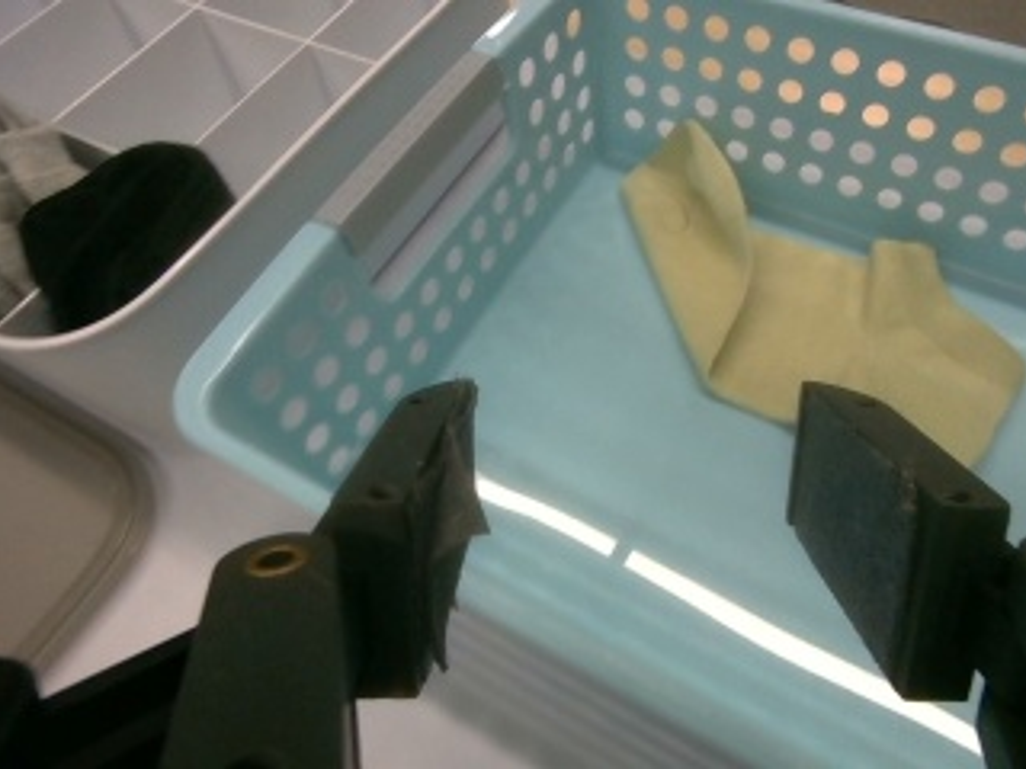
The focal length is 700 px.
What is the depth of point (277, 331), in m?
0.18
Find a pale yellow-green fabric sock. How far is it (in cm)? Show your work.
Location: (793, 312)
Edges: (631, 219), (1001, 417)
Size in pixels = sqrt((1001 - 631)^2 + (417 - 219)^2) = 420 px
Actual size: about 14.8 cm
Depth = focal length * actual size / size in pixels = 700 * 14.8 / 420 = 24.7 cm
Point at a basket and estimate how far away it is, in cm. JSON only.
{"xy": [908, 132], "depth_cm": 23.2}
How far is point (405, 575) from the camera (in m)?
0.07
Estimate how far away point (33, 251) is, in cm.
19.9
